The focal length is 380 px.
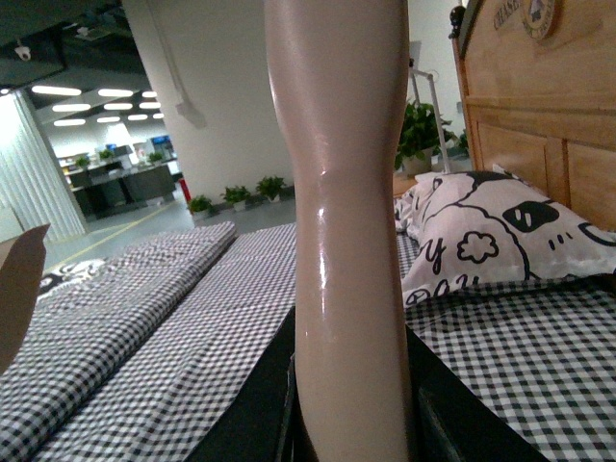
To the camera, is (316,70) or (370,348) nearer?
(370,348)

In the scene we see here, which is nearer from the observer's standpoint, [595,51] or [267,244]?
[595,51]

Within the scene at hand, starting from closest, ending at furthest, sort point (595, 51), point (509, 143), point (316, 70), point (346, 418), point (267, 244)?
point (346, 418)
point (316, 70)
point (595, 51)
point (509, 143)
point (267, 244)

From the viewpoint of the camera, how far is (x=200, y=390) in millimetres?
711

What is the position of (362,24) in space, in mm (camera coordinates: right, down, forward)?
(13, -52, 94)

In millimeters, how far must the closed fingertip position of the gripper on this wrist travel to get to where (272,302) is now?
918

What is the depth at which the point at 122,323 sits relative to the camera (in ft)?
3.086

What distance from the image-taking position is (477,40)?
0.996 meters

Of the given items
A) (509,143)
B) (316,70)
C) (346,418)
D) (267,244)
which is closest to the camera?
(346,418)

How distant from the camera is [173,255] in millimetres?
1404

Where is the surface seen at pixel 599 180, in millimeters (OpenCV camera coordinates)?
(466, -89, 607)

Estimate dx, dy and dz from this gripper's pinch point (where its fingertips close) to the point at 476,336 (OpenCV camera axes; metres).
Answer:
(0.271, 0.144, 0.530)

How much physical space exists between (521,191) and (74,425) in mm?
953

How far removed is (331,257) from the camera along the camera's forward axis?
0.259 feet

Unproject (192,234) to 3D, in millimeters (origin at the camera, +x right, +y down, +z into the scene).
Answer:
(-493, -6, 1627)

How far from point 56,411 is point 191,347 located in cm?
27.5

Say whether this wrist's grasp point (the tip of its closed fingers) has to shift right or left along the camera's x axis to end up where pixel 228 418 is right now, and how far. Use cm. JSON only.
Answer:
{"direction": "left", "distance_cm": 2.1}

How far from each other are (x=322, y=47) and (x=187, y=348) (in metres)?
0.896

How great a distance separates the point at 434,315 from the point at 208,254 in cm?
90.9

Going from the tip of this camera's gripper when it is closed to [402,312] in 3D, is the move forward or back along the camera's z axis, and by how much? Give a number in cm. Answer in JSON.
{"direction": "back", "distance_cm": 2.2}

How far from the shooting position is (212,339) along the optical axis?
2.950ft

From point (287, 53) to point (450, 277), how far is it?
25.66 inches

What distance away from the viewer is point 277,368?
78mm

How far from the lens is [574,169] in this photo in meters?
0.675

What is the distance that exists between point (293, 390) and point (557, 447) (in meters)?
0.483

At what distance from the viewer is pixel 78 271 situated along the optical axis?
1636 millimetres
